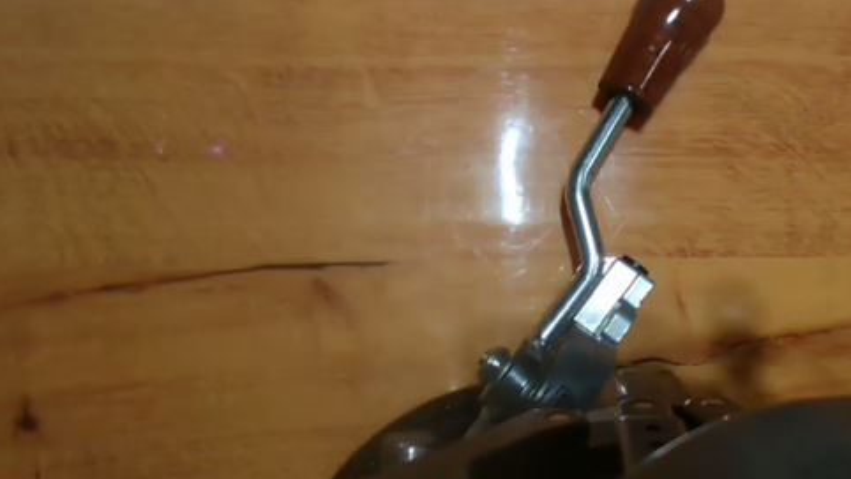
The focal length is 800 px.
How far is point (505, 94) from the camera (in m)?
0.416
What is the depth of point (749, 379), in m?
0.407
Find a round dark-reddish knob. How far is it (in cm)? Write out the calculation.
Position in the image: (680, 7)
Edges: (628, 24), (691, 60)
Size in pixels = √((691 - 628)² + (60 - 24)²) = 73 px
Real size ≈ 3.5 cm
Depth = focal length × real size / size in pixels = 800 × 3.5 / 73 = 38.4 cm
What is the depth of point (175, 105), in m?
0.415
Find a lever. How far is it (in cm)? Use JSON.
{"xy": [555, 373], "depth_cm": 32.3}
